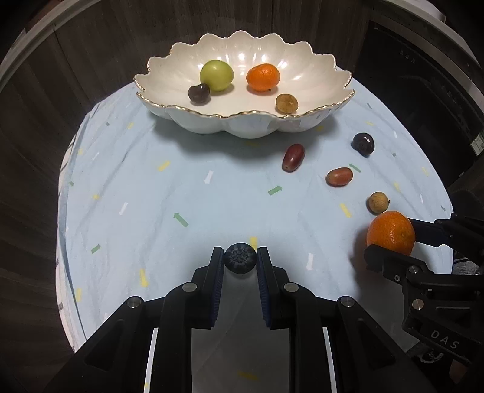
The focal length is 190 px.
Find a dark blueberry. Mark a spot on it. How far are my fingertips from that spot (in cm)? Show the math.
Where the fingertips would meet: pixel (239, 254), depth ≈ 13.1 cm
Dark blueberry: pixel (239, 257), depth ≈ 11.6 cm
Forward = object depth − fingertip depth = 11.6 − 13.1 = -1.5 cm
Right of the fingertips ≈ 0.0 cm
Down from the fingertips ≈ -0.2 cm
Total distance = √(forward² + right² + down²) = √((-1.5)² + 0.0² + (-0.2)²) = 1.5 cm
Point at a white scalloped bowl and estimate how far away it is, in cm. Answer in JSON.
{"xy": [310, 77], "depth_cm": 23.1}
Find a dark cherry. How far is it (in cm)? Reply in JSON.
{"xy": [363, 144], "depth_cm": 17.8}
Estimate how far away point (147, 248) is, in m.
0.148
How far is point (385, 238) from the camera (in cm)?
10.3
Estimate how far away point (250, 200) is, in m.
0.168
